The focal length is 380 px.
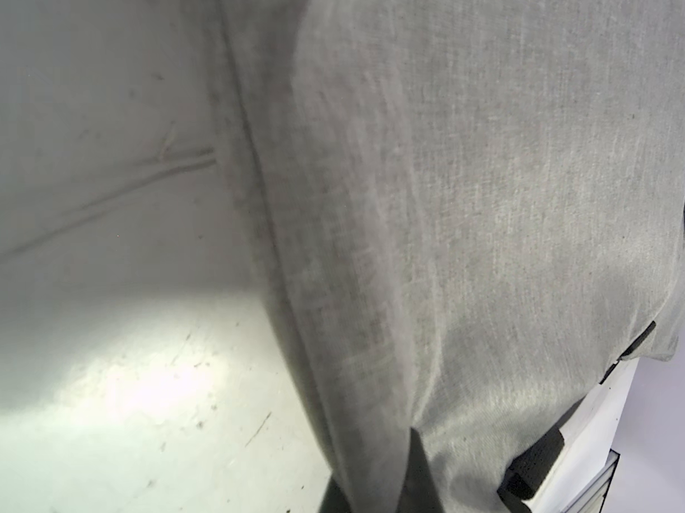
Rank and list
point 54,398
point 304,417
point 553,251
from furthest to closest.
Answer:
point 304,417, point 553,251, point 54,398

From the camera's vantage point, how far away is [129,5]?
0.293 feet

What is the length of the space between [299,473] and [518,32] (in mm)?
168

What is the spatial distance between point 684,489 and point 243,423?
0.770m

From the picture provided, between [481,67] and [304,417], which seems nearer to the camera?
[481,67]

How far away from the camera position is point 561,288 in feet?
0.476

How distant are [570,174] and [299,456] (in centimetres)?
14.6

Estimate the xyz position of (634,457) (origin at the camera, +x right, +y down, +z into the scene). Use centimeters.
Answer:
(50.5, 32.6, 60.8)

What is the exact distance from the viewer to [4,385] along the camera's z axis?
10.0cm

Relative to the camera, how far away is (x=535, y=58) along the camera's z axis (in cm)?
9.3

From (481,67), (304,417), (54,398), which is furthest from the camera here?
(304,417)

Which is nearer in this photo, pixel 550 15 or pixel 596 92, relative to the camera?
pixel 550 15

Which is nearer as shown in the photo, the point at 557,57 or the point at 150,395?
the point at 557,57

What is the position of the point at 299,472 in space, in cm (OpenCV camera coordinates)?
(-1.6, 8.3, 16.4)

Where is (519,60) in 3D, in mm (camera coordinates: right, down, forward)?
(46, -47, 90)

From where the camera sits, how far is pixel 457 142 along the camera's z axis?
0.283ft

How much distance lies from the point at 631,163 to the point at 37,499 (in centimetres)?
23.7

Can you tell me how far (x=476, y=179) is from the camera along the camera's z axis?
9.4 cm

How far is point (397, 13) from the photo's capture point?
7.1 centimetres

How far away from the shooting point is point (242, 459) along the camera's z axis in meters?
0.146

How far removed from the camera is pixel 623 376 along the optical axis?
1.516 ft

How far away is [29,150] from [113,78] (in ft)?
0.074

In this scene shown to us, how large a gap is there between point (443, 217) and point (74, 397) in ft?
0.345
